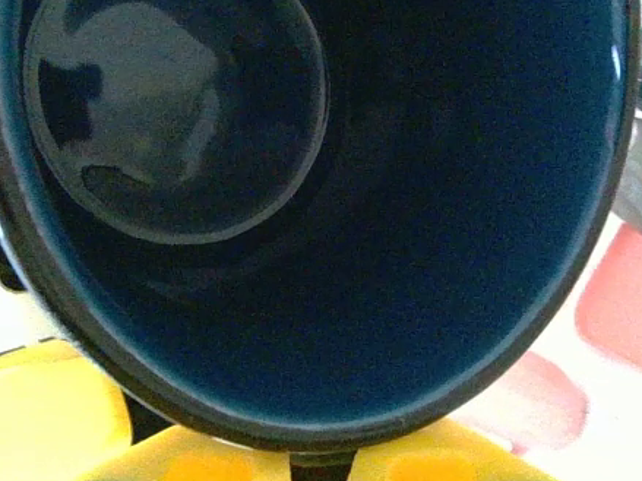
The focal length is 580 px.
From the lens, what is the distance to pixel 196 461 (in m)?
0.072

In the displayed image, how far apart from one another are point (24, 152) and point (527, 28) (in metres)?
0.079

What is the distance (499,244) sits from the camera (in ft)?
0.305

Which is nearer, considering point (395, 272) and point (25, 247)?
point (25, 247)

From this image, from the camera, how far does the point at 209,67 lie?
131 mm

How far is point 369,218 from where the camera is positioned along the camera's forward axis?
121 mm

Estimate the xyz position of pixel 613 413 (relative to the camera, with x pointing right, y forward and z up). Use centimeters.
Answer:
(22.2, 44.6, -13.1)

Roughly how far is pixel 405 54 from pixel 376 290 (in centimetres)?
5.0

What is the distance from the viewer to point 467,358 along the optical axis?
79 mm

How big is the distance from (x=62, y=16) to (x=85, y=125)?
0.023 metres

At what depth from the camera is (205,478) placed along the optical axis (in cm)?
7.2

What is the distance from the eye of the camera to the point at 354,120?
0.130 meters

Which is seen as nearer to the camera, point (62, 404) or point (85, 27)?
point (62, 404)

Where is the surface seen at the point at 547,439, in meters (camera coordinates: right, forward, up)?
(0.177, 0.458, -0.154)

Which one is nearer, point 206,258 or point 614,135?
point 614,135

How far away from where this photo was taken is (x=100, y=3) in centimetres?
12.0

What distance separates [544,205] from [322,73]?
0.217 feet
